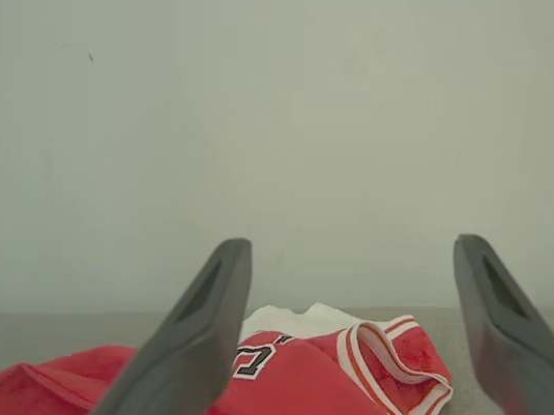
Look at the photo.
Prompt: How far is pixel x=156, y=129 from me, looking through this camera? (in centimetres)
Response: Approximately 62.2 centimeters

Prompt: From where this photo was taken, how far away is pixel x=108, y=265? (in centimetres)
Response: Approximately 68.7 centimeters

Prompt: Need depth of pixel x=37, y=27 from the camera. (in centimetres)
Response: Approximately 62.7 centimeters

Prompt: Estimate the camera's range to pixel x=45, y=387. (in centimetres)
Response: Approximately 31.6 centimeters

